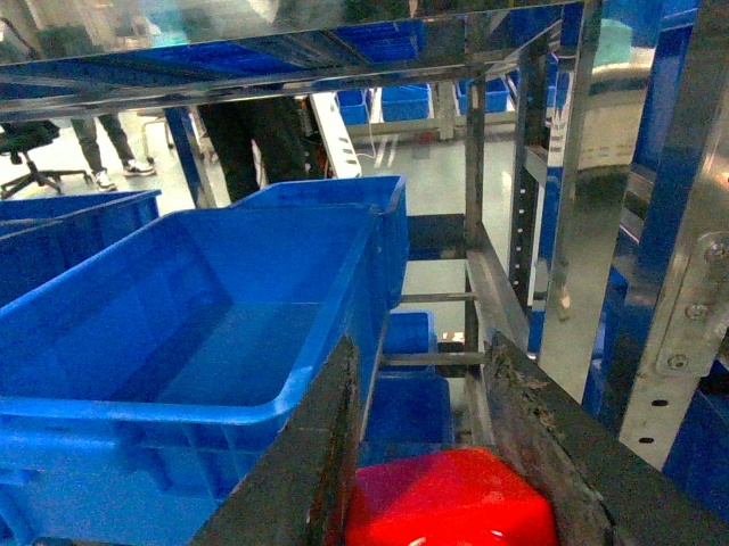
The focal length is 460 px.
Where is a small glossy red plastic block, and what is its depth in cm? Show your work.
Pixel: (450, 501)
Opposite edges: (353, 496), (542, 496)
Size in the image = 542 - 353 = 189 px
Real size ≈ 3.2 cm
Depth = focal length * real size / size in the image = 460 * 3.2 / 189 = 7.8 cm
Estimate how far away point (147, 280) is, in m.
0.632
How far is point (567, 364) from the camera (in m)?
0.340
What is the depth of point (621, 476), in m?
0.062
